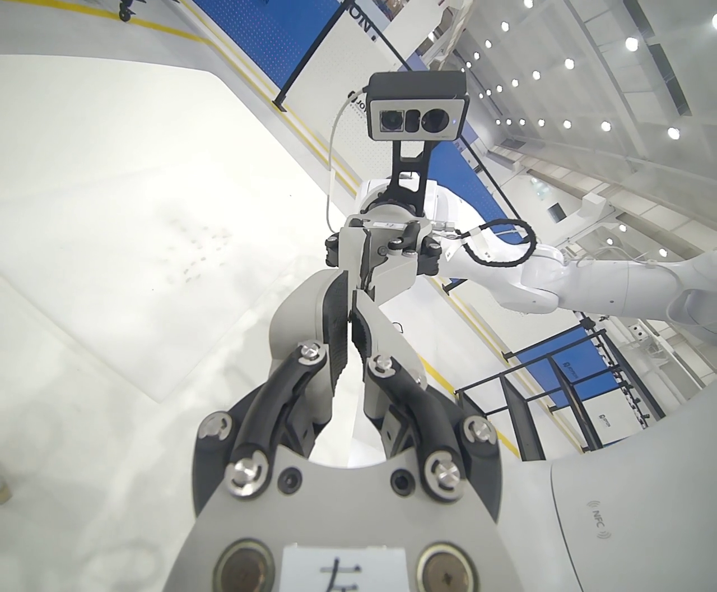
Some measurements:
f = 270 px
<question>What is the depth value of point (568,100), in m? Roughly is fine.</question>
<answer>~4.34 m.</answer>
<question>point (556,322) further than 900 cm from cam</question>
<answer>No.</answer>
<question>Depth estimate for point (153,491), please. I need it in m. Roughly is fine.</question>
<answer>~0.18 m.</answer>
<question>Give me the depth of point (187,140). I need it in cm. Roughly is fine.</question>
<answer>~39 cm.</answer>
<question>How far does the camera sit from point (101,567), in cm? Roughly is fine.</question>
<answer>~14 cm.</answer>
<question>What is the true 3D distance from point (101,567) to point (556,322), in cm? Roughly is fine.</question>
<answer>~462 cm.</answer>
